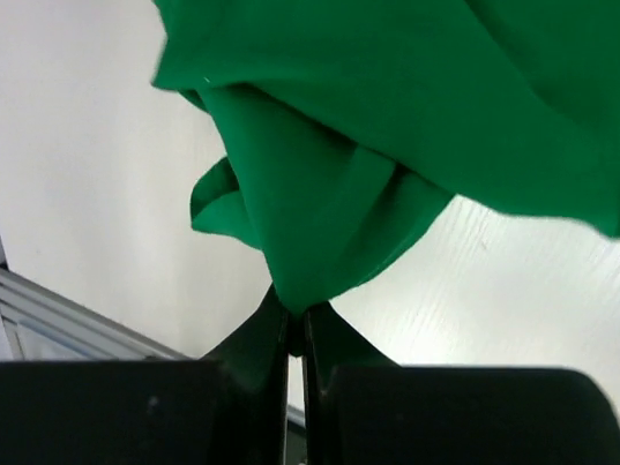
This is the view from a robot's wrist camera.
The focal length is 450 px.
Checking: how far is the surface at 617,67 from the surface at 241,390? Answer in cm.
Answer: ~22.5 cm.
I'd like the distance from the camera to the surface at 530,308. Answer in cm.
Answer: ~27.3 cm.
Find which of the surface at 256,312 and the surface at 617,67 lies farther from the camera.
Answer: The surface at 617,67.
